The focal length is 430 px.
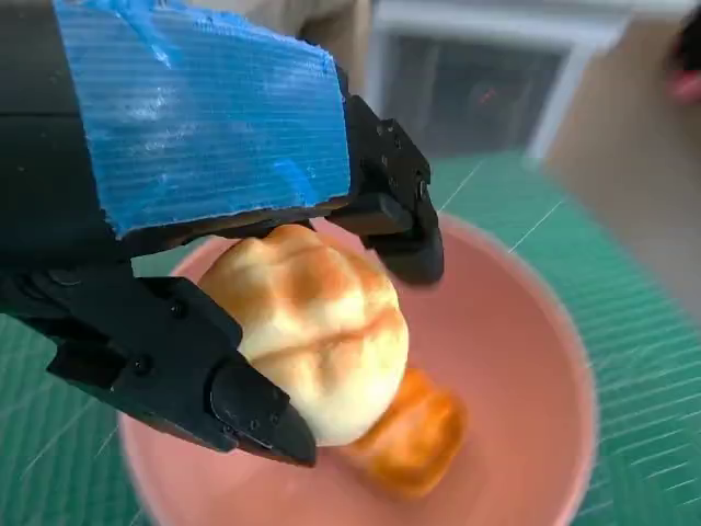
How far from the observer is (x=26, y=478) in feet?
0.756

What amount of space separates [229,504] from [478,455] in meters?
0.119

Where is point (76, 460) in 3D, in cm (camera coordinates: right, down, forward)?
(-15.3, 10.9, 23.8)

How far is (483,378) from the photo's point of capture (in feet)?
0.775

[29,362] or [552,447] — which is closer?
[552,447]

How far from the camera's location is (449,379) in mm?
247

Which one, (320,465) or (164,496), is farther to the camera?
(320,465)

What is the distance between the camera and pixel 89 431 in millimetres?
249

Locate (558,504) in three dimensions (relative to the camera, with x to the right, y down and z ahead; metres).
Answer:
(0.078, 0.089, 0.158)

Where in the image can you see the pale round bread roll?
(312,330)

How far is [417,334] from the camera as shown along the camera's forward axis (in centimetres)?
26.4

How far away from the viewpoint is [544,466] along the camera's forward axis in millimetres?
181

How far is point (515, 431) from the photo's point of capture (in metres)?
0.207

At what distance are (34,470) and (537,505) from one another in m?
0.256

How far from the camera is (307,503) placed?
0.202m

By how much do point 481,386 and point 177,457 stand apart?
0.156 meters

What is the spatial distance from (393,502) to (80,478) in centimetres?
17.0
